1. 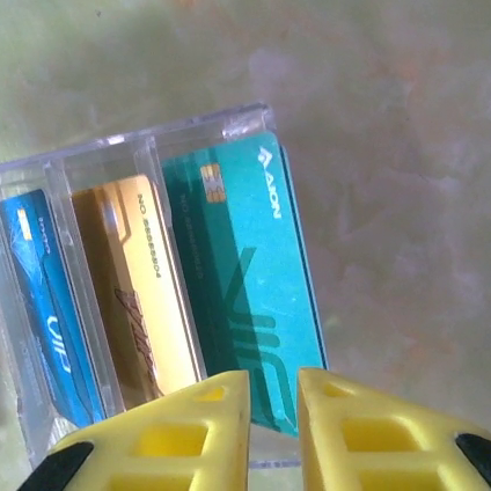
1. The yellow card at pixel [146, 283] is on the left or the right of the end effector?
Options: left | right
left
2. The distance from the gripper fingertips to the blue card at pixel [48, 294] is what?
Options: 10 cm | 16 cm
10 cm
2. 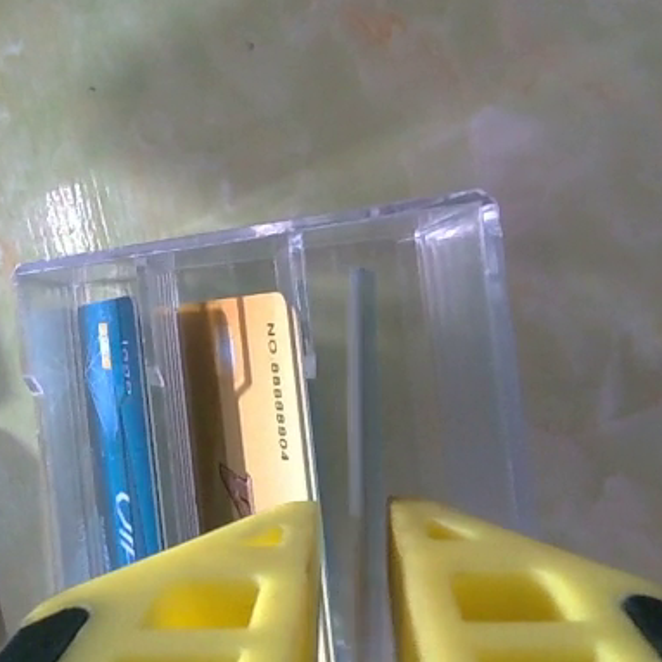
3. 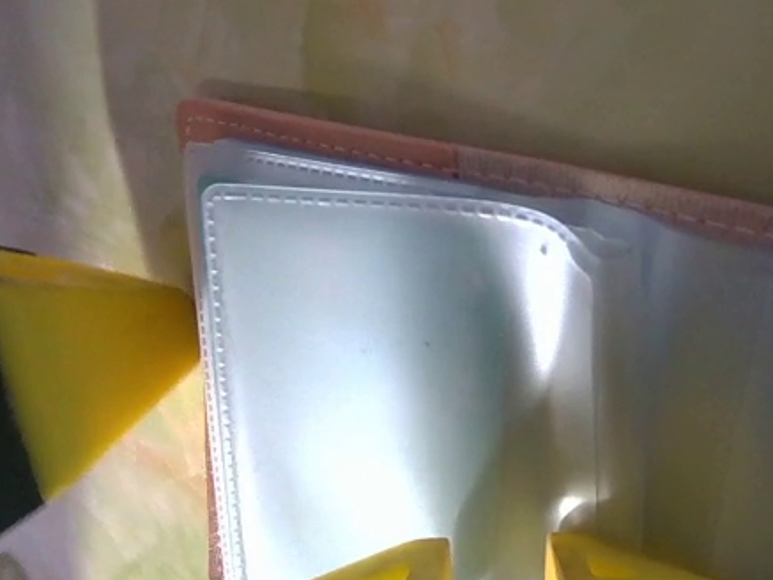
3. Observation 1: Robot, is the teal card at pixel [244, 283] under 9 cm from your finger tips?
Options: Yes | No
Yes
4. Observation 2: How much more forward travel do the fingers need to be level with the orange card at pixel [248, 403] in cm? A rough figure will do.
4 cm
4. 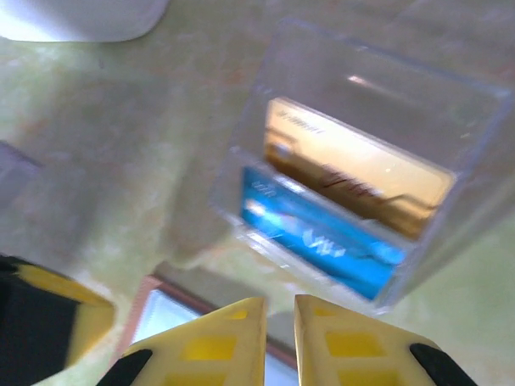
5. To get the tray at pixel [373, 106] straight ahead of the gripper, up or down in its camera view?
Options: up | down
up
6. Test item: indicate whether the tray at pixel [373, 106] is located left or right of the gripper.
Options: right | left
right
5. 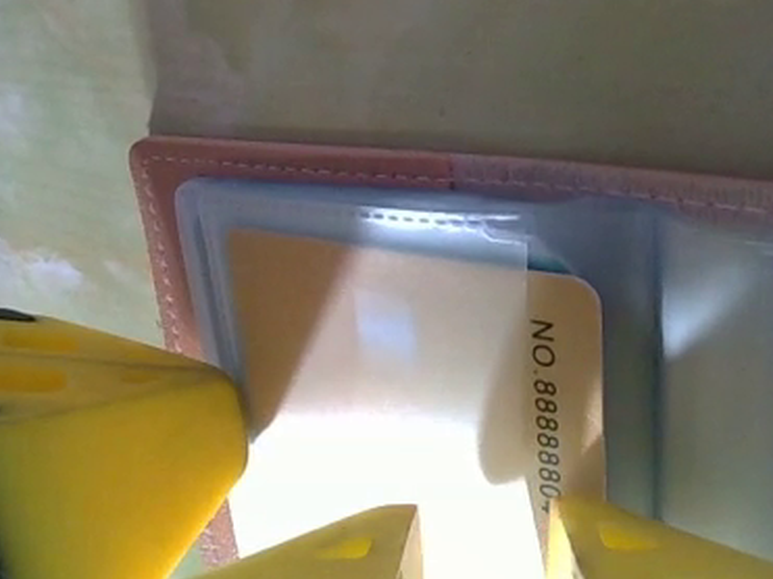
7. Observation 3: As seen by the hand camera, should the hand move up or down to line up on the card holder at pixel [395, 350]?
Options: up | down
up
